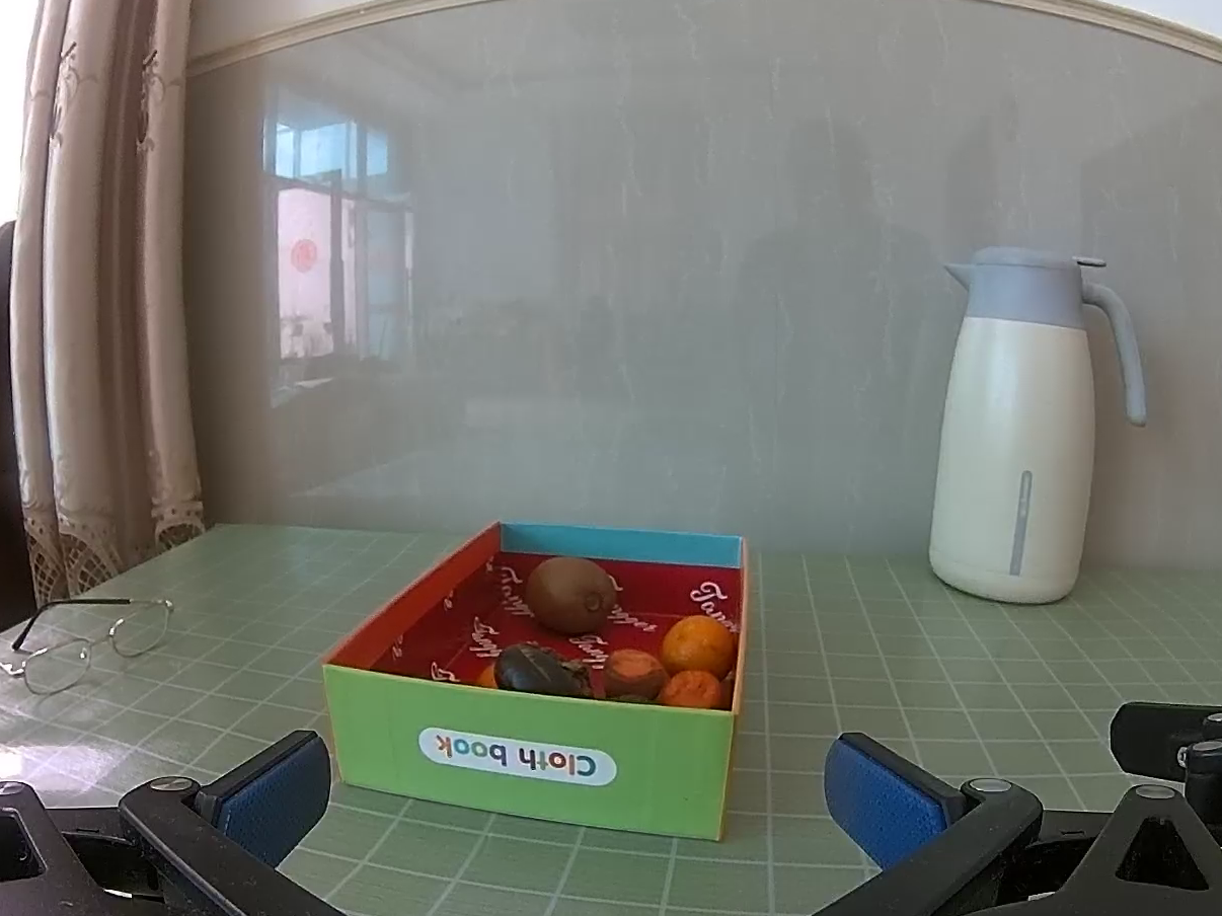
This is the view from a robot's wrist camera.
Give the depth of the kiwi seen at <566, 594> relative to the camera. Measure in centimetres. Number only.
44.5

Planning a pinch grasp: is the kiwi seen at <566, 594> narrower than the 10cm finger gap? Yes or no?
yes

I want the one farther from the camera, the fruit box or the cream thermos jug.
cream thermos jug

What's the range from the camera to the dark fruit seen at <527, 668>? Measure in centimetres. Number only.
29.6

